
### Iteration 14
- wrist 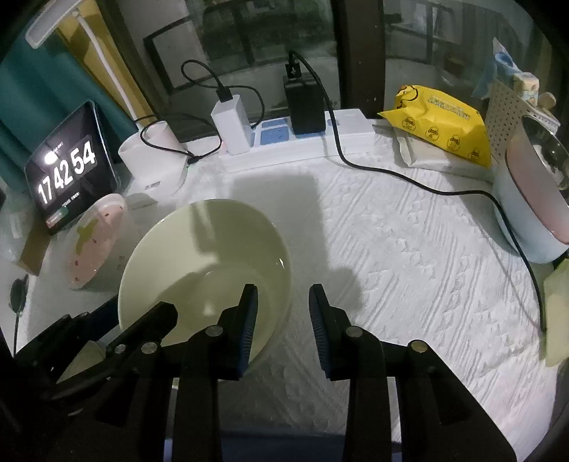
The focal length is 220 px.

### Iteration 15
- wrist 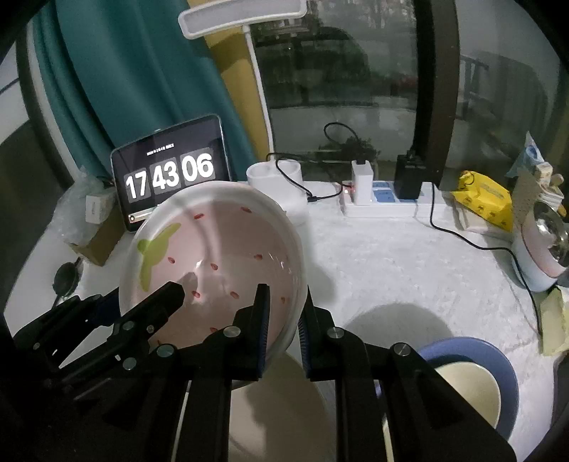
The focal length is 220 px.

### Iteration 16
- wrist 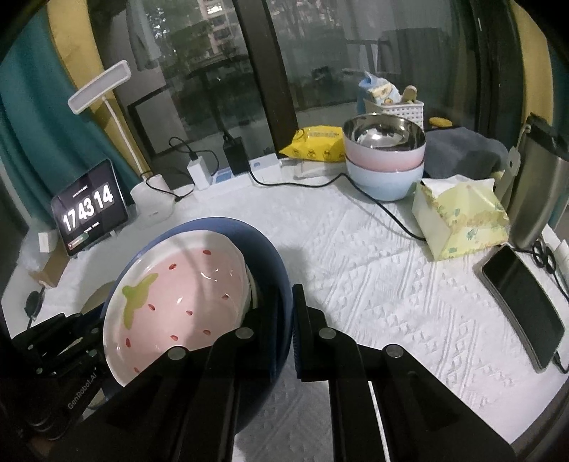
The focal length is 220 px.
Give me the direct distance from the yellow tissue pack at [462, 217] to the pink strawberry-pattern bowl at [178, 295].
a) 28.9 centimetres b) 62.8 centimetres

a) 28.9 centimetres

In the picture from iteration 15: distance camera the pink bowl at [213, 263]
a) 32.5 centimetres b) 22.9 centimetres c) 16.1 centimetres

c) 16.1 centimetres

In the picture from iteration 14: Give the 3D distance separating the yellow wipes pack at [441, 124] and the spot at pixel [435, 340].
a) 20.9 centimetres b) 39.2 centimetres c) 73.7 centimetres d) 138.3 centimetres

a) 20.9 centimetres

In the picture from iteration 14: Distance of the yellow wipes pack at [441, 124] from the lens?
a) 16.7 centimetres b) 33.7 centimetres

a) 16.7 centimetres

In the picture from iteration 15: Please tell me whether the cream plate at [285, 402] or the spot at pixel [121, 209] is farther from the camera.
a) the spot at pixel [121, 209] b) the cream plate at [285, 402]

a) the spot at pixel [121, 209]

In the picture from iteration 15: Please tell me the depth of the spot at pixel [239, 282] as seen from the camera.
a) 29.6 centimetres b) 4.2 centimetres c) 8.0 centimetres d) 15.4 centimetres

d) 15.4 centimetres

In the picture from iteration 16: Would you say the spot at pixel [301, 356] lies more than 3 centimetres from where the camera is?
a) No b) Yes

b) Yes

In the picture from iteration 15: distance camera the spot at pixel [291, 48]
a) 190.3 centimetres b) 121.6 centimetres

b) 121.6 centimetres

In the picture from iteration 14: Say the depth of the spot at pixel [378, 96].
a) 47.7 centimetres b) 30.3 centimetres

b) 30.3 centimetres

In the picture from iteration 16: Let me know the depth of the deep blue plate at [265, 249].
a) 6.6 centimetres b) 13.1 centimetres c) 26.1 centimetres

b) 13.1 centimetres

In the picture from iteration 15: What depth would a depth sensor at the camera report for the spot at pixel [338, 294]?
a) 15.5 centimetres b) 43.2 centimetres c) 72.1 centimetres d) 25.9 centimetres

d) 25.9 centimetres

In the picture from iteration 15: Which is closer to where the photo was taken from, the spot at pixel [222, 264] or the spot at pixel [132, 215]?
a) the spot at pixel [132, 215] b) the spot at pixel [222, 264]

b) the spot at pixel [222, 264]

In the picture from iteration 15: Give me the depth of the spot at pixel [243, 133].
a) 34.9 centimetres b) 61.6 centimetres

a) 34.9 centimetres

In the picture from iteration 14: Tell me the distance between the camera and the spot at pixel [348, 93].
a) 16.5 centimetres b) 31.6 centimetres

b) 31.6 centimetres

